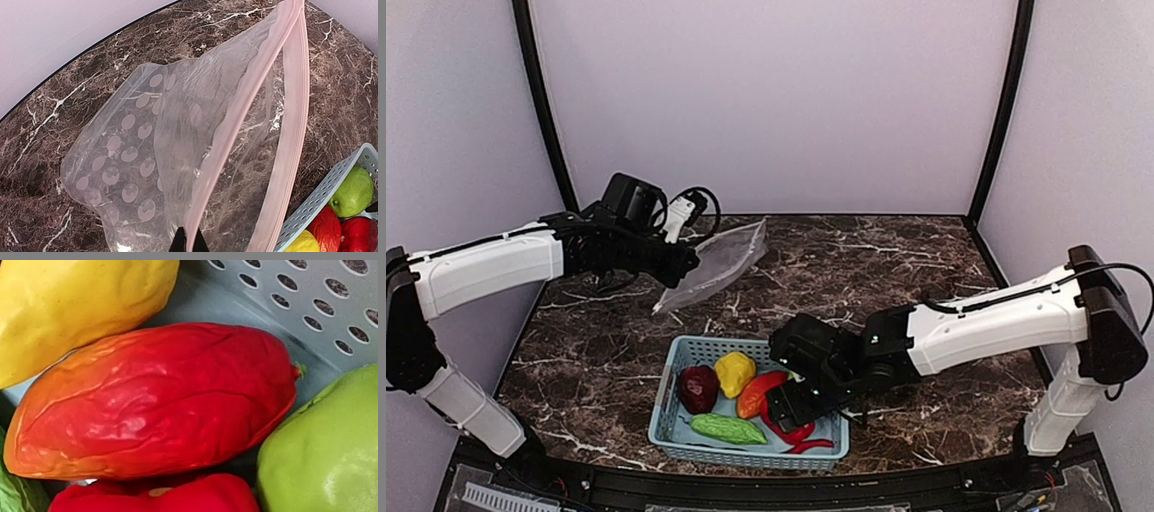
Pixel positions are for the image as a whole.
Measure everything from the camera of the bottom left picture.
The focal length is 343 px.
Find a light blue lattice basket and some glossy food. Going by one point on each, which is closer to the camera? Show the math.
Light blue lattice basket: pixel (373, 288), depth ~ 7.2 cm
Glossy food: pixel (152, 396), depth ~ 9.9 cm
Depths: 7.2 < 9.9
Closer: light blue lattice basket
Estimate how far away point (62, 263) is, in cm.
8.4
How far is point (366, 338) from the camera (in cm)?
9.5
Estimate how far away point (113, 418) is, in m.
0.101
